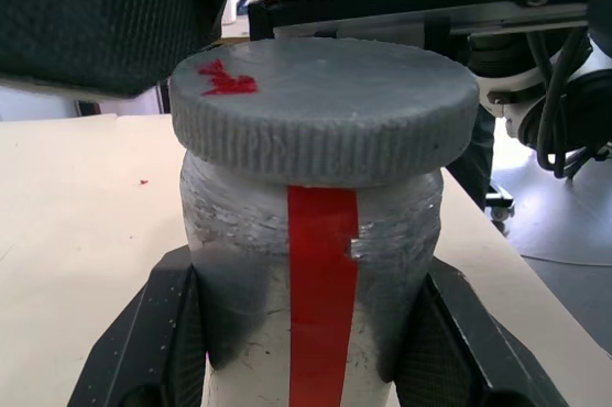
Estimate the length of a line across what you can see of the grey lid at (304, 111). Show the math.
Physical size ≈ 4.4 cm
Edge pixels: (172, 107), (475, 117)
Size in the image = sqrt((475 - 172)^2 + (117 - 107)^2) = 303 px
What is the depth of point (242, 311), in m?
0.070
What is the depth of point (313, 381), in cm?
7.3
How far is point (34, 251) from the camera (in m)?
0.358
